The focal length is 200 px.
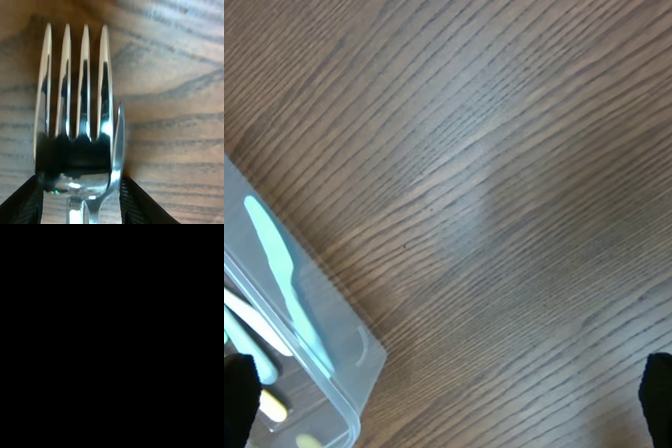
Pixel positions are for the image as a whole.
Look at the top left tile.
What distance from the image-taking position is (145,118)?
7.9cm

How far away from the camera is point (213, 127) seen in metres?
0.08

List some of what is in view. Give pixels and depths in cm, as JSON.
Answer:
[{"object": "metal fork", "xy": [73, 155], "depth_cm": 7.2}]

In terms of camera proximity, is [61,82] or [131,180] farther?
[131,180]

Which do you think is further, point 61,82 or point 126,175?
point 126,175

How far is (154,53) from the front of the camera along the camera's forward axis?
2.63 inches

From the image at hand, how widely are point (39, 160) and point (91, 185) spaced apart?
0.02 meters

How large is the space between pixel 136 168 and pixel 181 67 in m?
0.05

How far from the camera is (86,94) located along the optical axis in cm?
6.7

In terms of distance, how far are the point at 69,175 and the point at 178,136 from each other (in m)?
0.04

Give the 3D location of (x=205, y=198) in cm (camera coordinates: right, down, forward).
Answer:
(4.5, 4.3, 10.5)

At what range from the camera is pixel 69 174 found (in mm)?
73

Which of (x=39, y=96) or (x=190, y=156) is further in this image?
(x=190, y=156)

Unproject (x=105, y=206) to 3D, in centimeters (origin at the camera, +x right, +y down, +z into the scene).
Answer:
(-0.3, 4.9, 10.5)

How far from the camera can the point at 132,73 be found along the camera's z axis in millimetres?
69

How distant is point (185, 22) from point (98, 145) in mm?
47

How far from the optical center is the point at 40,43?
0.202 feet

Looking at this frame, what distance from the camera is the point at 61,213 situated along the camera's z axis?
106 mm
